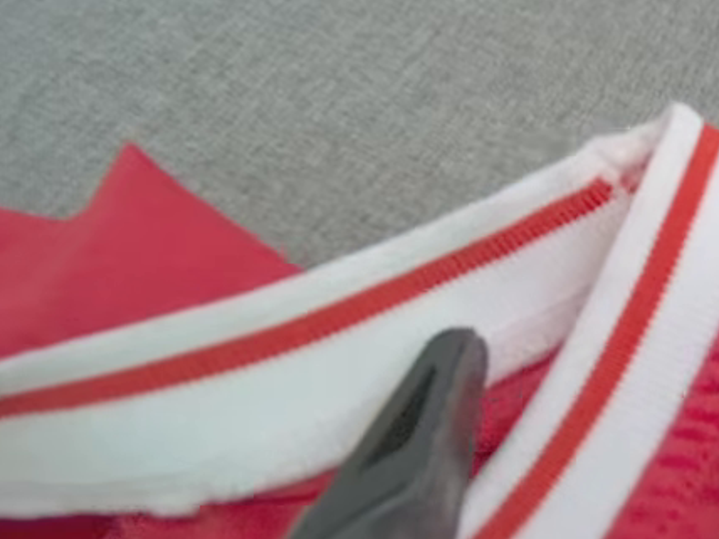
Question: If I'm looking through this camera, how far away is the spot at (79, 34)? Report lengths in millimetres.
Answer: About 191 millimetres

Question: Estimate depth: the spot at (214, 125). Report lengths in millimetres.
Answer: About 172 millimetres

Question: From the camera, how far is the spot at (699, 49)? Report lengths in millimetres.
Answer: About 176 millimetres

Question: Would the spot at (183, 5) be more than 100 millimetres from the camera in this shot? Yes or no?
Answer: Yes

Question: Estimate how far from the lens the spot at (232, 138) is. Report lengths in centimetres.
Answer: About 17.0 centimetres

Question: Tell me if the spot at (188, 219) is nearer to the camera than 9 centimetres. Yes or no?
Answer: No

